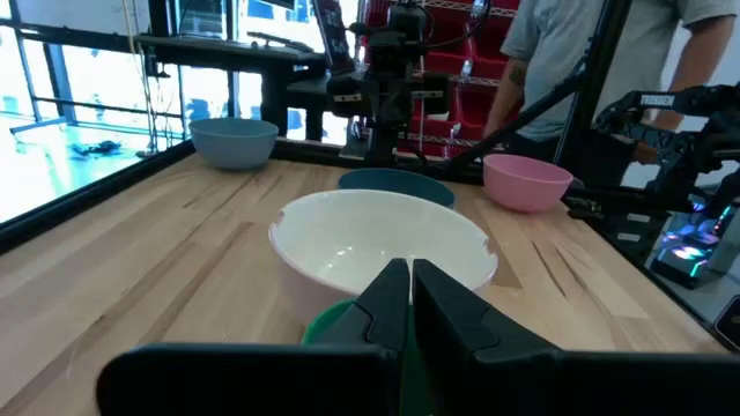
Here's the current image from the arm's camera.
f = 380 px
Q: Hit the grey-blue bowl at (x=232, y=140) from its right side, as seen in the image: would it move toward the picture's middle?
A: no
Q: In the picture, is moving to the pink bowl at (x=525, y=183) from the centre a move towards or away from the right edge?
A: towards
